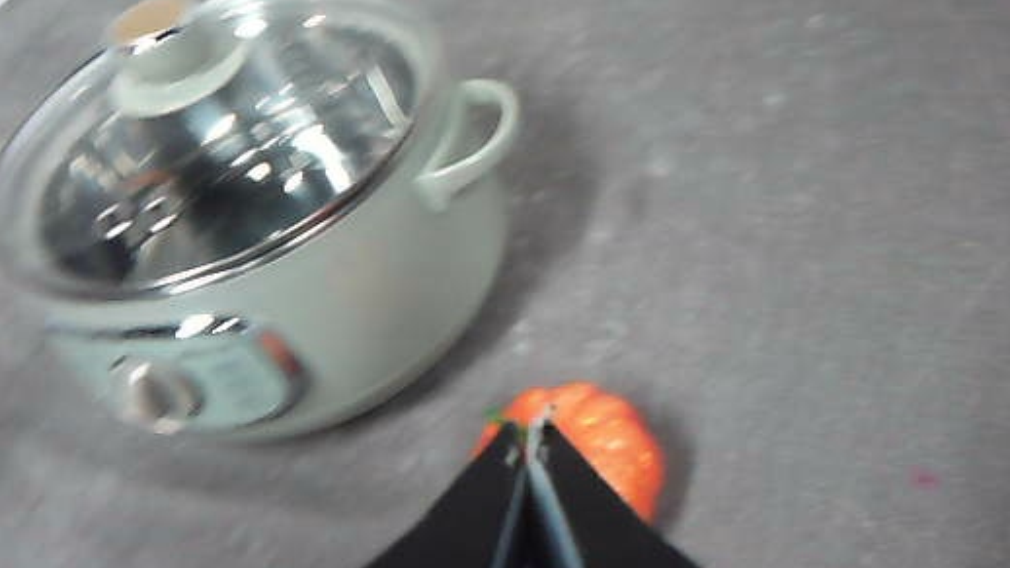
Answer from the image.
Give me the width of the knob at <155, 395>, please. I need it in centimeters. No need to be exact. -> Probably around 4 centimeters.
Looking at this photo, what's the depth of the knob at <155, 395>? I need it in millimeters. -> Somewhere near 392 millimeters.
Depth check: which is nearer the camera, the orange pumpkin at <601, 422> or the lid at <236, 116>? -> The nearer one is the orange pumpkin.
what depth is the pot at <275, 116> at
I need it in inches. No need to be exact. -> I'd say 20 inches.
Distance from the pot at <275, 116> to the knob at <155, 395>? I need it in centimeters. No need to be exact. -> Around 18 centimeters.
